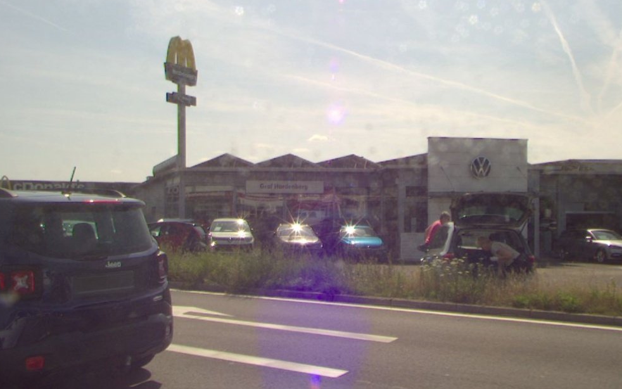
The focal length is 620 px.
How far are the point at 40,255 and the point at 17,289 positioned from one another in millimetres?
257

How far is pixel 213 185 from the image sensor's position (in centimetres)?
2825

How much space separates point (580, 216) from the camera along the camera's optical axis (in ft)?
117

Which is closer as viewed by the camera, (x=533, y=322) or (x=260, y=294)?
(x=533, y=322)

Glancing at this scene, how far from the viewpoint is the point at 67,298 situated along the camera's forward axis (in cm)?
430

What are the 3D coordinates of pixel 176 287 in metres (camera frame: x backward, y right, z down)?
(-5.17, -1.12, 0.75)

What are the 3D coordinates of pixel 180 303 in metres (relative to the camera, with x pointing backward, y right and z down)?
(-5.16, -1.08, 0.87)

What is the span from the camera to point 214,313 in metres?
8.74

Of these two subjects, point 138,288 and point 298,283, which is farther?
point 298,283

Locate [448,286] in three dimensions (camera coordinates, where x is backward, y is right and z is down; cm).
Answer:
(-921, 204, 131)

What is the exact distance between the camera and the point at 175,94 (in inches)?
1712

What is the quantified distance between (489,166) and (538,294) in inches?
724

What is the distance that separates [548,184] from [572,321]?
80.6 ft

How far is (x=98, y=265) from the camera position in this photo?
449 cm

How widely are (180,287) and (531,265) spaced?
643 centimetres

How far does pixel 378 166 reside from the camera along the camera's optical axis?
29.8 m

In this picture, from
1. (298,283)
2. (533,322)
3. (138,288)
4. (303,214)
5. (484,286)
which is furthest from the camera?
(303,214)

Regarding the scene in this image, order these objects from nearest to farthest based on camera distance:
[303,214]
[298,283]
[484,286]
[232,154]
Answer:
1. [484,286]
2. [298,283]
3. [232,154]
4. [303,214]

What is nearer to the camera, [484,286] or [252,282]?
[484,286]

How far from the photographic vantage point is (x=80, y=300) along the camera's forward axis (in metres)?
4.33

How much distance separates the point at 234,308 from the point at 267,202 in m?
19.7

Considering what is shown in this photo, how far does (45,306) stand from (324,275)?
6.50 m

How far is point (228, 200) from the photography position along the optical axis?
93.1 feet
